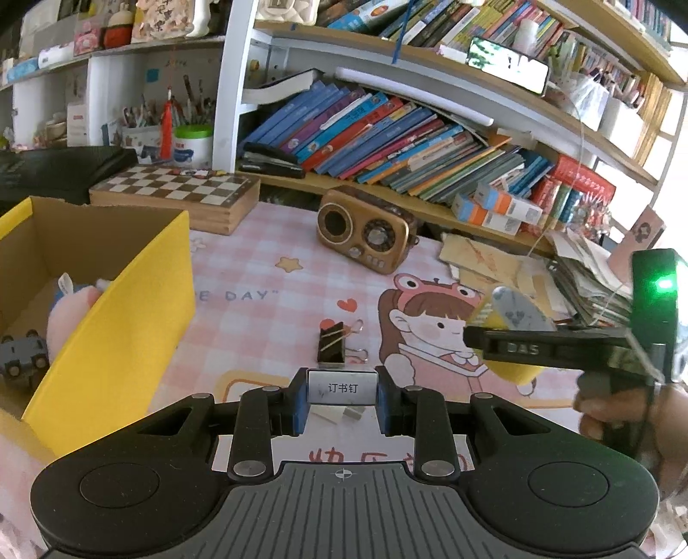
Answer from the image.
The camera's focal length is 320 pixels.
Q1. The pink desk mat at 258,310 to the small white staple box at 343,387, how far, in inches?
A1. 9.6

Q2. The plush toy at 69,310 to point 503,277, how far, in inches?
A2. 23.0

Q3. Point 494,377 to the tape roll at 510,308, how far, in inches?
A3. 3.5

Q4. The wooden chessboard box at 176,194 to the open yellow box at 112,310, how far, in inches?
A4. 13.0

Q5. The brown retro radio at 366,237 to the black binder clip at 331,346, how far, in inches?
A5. 6.9

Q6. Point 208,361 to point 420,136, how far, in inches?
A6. 20.8

